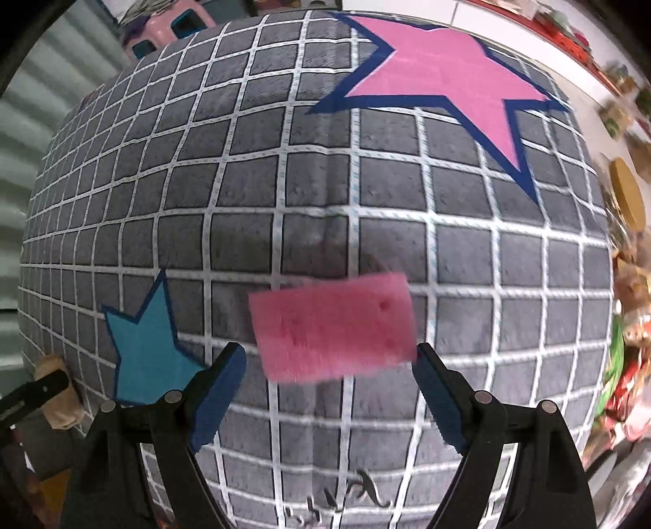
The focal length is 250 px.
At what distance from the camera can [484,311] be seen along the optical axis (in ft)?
0.301

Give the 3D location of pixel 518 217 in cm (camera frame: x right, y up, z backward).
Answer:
(9.1, 2.8, -9.2)

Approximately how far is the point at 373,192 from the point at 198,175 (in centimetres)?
9.1

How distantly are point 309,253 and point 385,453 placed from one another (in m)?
0.098

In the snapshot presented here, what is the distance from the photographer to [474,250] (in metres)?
0.094

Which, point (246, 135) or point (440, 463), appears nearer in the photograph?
point (440, 463)

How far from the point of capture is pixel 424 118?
4.01 inches

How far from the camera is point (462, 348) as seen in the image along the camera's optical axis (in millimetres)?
92

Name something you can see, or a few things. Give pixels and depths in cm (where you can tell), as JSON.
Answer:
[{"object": "blue star", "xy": [142, 342], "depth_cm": 11.2}, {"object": "pink sponge", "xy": [332, 326]}]

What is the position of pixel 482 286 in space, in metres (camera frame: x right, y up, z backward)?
(0.066, -0.004, -0.093)

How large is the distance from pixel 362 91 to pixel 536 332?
0.497ft

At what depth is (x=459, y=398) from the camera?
2.64 inches

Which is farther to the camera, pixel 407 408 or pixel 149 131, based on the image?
pixel 149 131

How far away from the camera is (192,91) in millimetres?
120

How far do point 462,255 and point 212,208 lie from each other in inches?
4.58

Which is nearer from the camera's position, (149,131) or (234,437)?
(234,437)

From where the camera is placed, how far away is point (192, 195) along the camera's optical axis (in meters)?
0.112

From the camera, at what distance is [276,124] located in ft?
0.358
